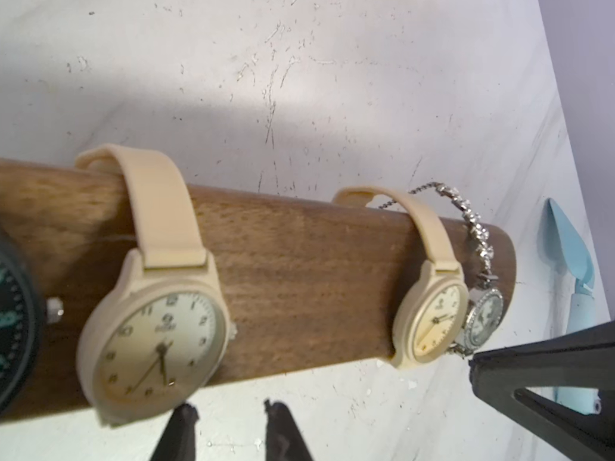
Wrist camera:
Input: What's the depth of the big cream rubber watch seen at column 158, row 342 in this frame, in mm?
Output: The depth is 78 mm.
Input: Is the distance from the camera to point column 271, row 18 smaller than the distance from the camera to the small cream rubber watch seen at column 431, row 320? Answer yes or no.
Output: no
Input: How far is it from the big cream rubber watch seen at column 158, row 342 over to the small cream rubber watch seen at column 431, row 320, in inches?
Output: My estimate is 4.0 in.
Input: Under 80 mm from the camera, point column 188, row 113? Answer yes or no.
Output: no
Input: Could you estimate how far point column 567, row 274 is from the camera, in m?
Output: Its depth is about 0.503 m.
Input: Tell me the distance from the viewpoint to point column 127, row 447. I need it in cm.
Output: Depth: 15.9 cm.
